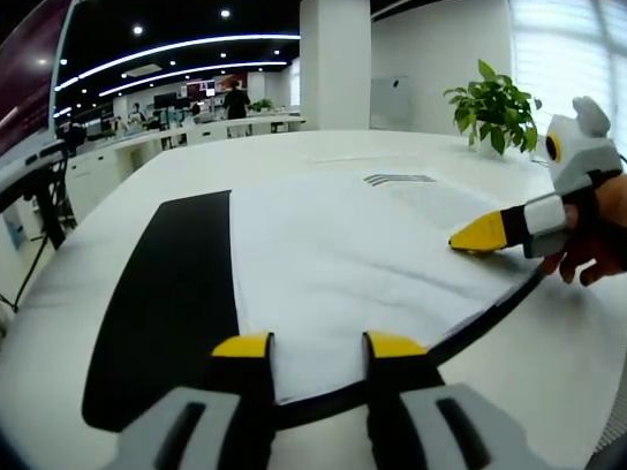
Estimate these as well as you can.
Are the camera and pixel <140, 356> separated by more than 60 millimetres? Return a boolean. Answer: true
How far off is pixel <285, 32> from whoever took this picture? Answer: 367.8 centimetres from the camera.
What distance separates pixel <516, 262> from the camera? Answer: 15.6 centimetres from the camera.
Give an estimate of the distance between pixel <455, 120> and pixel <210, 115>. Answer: Roughly 378.4 centimetres.
